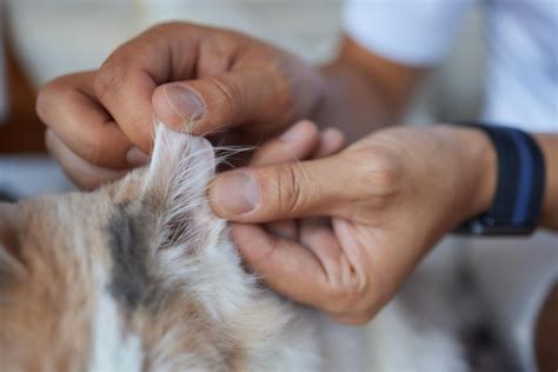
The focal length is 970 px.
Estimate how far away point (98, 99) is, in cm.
41.6
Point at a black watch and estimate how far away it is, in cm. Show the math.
Location: (511, 185)
Edges: (504, 234), (519, 131)
Span in pixels = √((519 - 504)² + (234 - 131)²) = 104 px
Physical span ≈ 5.3 cm
Depth = focal length × physical span / span in pixels = 970 × 5.3 / 104 = 49.4 cm
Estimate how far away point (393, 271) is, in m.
0.451
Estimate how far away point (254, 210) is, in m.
0.412
